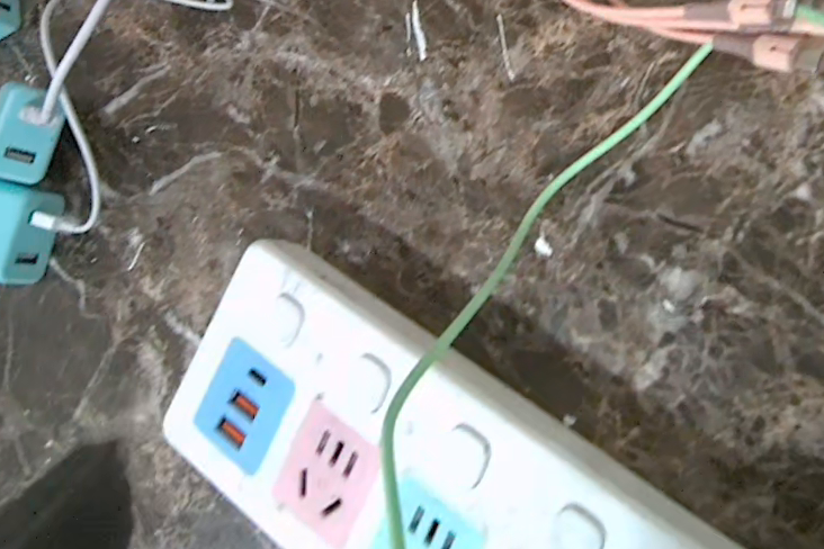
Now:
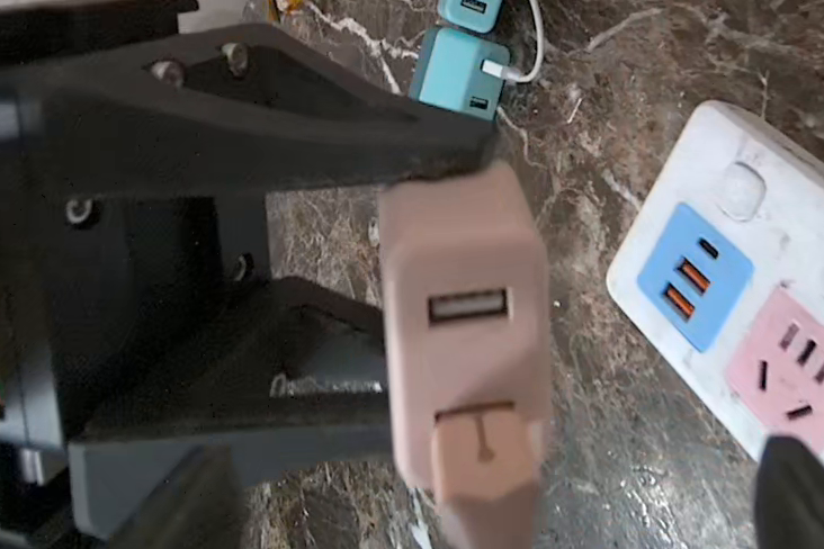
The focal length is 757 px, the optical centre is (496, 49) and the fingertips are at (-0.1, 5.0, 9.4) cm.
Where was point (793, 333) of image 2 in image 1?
[326, 439]
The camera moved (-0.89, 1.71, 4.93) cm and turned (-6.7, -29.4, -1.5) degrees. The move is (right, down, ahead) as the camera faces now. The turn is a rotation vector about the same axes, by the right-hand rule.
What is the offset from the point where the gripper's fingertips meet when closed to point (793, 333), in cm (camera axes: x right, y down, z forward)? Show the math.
Same point in image 1: (326, 439)
Lens distortion: small
With the camera's turn undone = (326, 439) rotated by (6.7, 29.4, 1.5) degrees = (714, 337)
Shift in x = 714 - 793 = -79 px
Pixels from centre = 714 - 496 = 218 px
Depth = (focal length * move right - pixels from centre * move ahead) / shift = (757 * (-0.89) - 218 * 4.93) / (-79) = (-673.73 - 1074.74) / (-79) = -1748.47 / (-79) = 22.1 cm
Right of the camera ≈ 8.6 cm
Down from the camera ≈ 7.7 cm
Offset = (right, down, depth) - fingertips = (8.6, 7.7, 22.1) - (-0.1, 5.0, 9.4) = (8.7, 2.7, 12.7) cm
Between the fingers? no
